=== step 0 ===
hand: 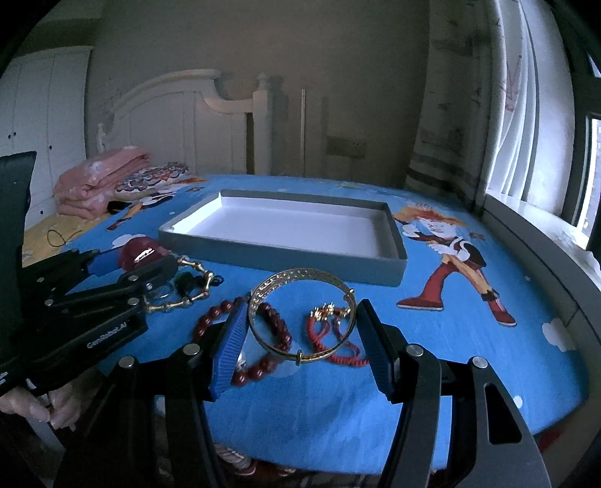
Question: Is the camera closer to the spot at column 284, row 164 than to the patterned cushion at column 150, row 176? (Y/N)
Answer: N

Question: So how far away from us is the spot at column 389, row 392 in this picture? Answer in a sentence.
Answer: The depth is 6.5 centimetres.

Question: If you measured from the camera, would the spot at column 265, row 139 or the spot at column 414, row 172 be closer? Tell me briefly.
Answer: Looks like the spot at column 414, row 172.

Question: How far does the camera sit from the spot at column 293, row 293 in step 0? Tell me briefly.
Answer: Depth: 21.6 centimetres.

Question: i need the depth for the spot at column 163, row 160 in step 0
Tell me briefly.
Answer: Estimated at 114.4 centimetres.

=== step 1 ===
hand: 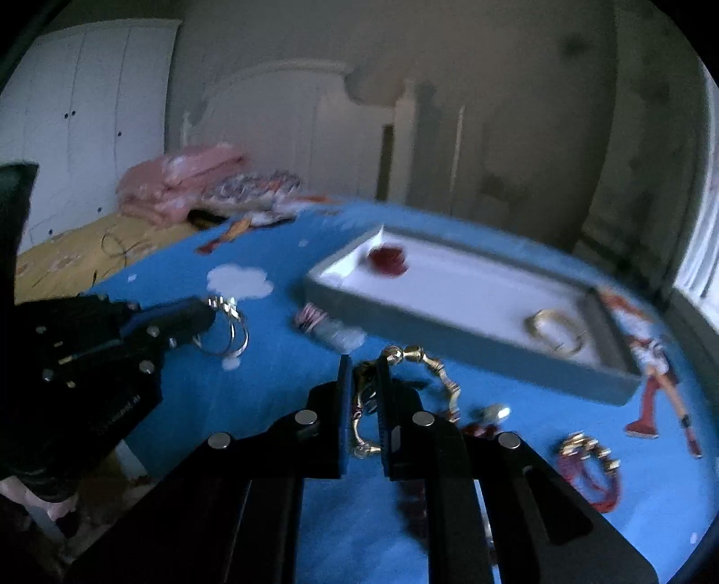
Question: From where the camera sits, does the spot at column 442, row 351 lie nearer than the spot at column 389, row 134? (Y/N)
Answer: Y

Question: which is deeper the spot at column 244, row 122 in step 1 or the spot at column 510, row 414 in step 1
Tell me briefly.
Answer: Looks like the spot at column 244, row 122 in step 1.

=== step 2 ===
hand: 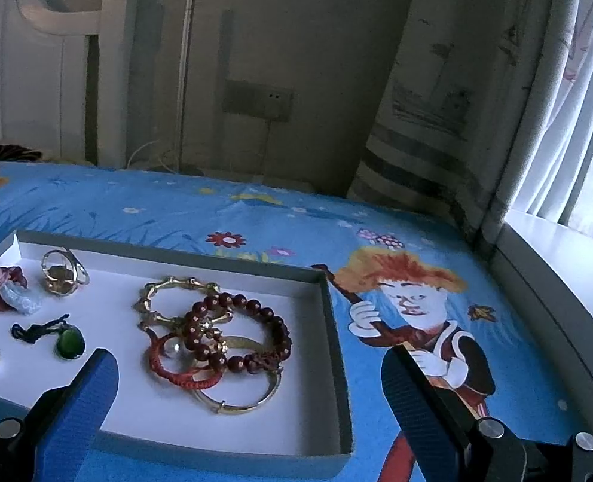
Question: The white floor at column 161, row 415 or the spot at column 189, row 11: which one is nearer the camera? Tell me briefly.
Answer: The white floor at column 161, row 415, it seems.

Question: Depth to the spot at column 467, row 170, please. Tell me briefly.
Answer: Depth: 58.5 centimetres.

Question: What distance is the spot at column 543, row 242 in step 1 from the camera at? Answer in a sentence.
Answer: The camera is 85.1 centimetres from the spot at column 543, row 242 in step 1.

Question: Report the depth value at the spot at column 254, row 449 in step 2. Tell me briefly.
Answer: About 19.2 centimetres.

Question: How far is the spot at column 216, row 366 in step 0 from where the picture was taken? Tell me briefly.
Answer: 6.9 centimetres or so.

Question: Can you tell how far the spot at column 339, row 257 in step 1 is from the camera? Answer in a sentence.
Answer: The spot at column 339, row 257 in step 1 sits about 25.9 centimetres away.

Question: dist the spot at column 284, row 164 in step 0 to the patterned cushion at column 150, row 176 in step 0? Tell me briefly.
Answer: 61.9 centimetres

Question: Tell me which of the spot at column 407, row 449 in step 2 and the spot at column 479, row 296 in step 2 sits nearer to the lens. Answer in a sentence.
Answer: The spot at column 407, row 449 in step 2 is nearer the lens.

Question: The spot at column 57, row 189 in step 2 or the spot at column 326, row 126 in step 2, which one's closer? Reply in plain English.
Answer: The spot at column 57, row 189 in step 2, by the look of it.

